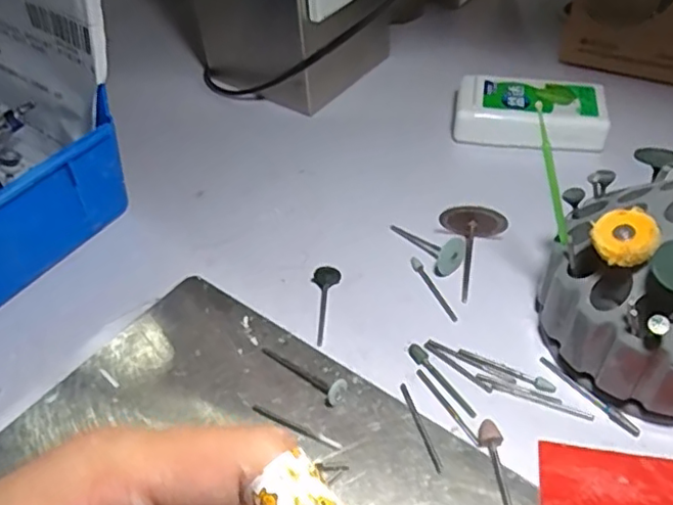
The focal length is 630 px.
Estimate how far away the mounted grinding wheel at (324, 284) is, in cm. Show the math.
Edges: (338, 269), (317, 344)
Real size ≈ 3.9 cm
Size in the image = √((338 - 317)² + (344 - 269)²) = 78 px
Depth = focal length · real size / size in the image = 630 · 3.9 / 78 = 31.5 cm
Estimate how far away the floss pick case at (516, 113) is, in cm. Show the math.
Edges: (454, 109), (610, 121)
Real size ≈ 10.0 cm
Size in the image = √((610 - 454)² + (121 - 109)²) = 156 px
Depth = focal length · real size / size in the image = 630 · 10.0 / 156 = 40.4 cm
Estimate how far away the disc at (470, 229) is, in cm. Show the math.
Edges: (465, 205), (465, 302)
Real size ≈ 4.9 cm
Size in the image = 302 - 205 = 97 px
Depth = focal length · real size / size in the image = 630 · 4.9 / 97 = 31.8 cm
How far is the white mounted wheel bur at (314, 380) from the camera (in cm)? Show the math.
Edges: (261, 350), (348, 385)
Real size ≈ 4.2 cm
Size in the image = √((348 - 261)² + (385 - 350)²) = 94 px
Depth = focal length · real size / size in the image = 630 · 4.2 / 94 = 28.1 cm
